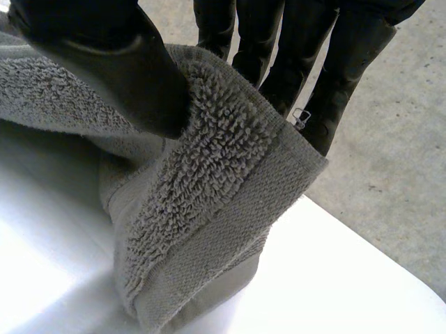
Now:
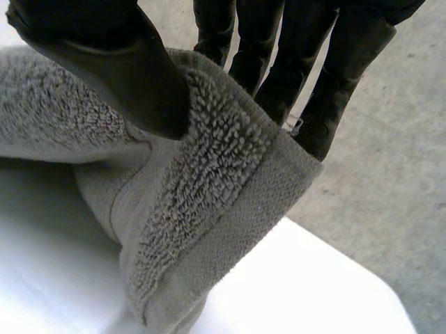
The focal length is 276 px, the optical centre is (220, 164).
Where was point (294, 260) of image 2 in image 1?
[338, 255]
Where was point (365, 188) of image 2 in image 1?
[418, 187]
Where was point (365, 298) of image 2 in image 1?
[414, 303]
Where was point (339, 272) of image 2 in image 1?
[383, 273]
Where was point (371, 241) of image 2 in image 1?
[419, 245]
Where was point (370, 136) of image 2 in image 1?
[429, 131]
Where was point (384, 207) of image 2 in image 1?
[438, 209]
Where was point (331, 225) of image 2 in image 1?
[375, 223]
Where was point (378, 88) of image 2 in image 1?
[444, 79]
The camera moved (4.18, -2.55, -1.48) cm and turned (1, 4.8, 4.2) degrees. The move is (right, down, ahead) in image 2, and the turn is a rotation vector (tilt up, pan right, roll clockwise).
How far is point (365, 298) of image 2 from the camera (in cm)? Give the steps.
Same point in image 1: (414, 303)
Lens distortion: small
Without the rotation = (414, 303) rotated by (-1, -4.8, -4.2) degrees = (392, 288)
Shift in x = 392 - 365 = 27 px
Pixels from centre = 392 - 220 = 172 px
Depth = (focal length * move right - pixels from centre * move ahead) / shift = (276 * 4.18 - 172 * (-1.48)) / 27 = (1153.68 - (-254.56)) / 27 = 1408.24 / 27 = 52.2 cm
